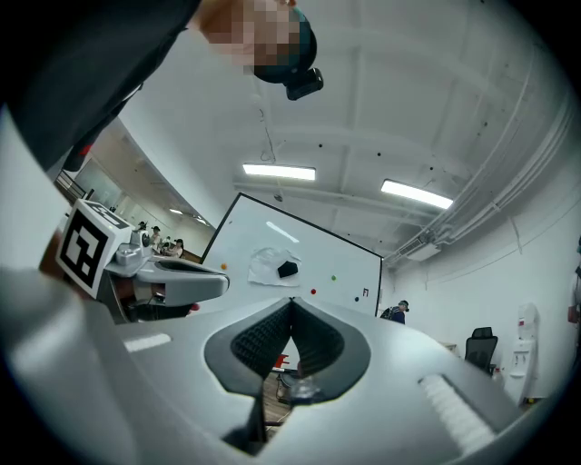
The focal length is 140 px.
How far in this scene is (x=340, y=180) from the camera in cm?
285.0

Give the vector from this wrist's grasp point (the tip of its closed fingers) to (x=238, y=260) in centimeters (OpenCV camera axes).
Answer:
(-28.2, 11.0, 59.8)

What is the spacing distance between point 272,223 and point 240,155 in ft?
8.87

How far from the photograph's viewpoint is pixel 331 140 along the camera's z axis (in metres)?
2.17

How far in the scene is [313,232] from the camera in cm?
90.7

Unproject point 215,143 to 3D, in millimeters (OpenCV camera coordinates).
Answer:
(-1713, -1941, 2555)

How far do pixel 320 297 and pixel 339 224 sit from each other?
3.51 m

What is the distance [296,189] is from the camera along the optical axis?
3228mm

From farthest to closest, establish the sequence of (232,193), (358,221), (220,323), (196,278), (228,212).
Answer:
(232,193), (358,221), (228,212), (196,278), (220,323)

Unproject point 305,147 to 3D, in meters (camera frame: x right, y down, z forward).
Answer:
(0.272, -1.629, 2.458)

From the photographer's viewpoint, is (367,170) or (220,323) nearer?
(220,323)

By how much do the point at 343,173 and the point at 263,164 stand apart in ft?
5.49

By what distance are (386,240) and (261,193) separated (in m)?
3.98

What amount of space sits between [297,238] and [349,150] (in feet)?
7.52

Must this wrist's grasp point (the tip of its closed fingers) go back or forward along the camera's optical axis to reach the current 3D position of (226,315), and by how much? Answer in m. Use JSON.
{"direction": "back", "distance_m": 0.044}

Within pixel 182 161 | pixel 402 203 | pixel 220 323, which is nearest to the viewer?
pixel 220 323

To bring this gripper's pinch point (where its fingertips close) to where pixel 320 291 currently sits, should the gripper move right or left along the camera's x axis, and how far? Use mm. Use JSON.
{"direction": "right", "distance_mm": 176}

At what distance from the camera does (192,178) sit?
8.143 ft

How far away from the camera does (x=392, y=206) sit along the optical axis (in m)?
2.70

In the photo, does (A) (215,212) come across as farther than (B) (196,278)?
Yes

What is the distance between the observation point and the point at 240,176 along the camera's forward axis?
3372mm

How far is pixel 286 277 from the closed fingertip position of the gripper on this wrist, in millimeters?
668

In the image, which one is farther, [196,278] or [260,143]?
[260,143]

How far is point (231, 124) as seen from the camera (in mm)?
2104

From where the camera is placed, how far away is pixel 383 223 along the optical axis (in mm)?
3264

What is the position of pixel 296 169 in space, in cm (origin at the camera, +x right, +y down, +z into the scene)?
(7.0, -89.7, 192.2)

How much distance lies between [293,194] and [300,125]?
1.61 metres
